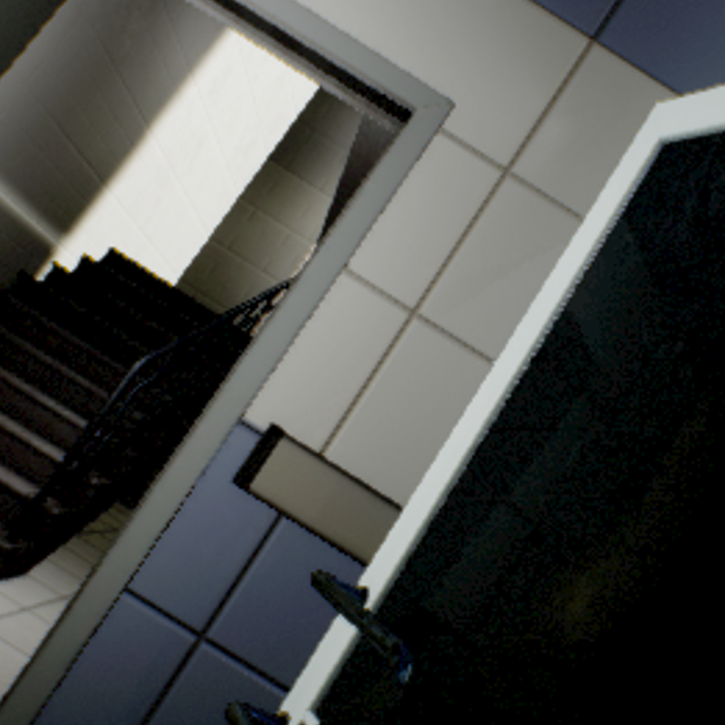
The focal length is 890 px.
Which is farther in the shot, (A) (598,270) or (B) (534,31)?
(B) (534,31)

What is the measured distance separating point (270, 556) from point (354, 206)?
0.96 m

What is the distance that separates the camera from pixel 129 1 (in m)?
5.27

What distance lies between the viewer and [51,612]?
414cm

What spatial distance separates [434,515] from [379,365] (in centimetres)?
107

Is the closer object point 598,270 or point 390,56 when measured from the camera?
point 598,270

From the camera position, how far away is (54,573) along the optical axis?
189 inches

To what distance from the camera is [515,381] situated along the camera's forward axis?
1.42 m

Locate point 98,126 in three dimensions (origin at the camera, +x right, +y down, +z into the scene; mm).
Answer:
(-1598, -1483, 5813)

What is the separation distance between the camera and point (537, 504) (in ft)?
3.91

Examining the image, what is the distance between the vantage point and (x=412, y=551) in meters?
1.38

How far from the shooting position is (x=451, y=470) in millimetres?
1401

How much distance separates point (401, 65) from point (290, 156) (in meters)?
6.64

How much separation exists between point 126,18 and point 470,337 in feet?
12.6

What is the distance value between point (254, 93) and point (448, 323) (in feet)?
19.1

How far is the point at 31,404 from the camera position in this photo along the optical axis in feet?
16.5

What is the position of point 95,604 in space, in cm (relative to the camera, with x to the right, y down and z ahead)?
(-64, 59, 230)

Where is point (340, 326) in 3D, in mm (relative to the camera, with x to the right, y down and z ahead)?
(-43, -100, 2448)

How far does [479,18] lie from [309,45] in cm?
51

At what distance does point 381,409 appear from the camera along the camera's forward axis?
2412mm
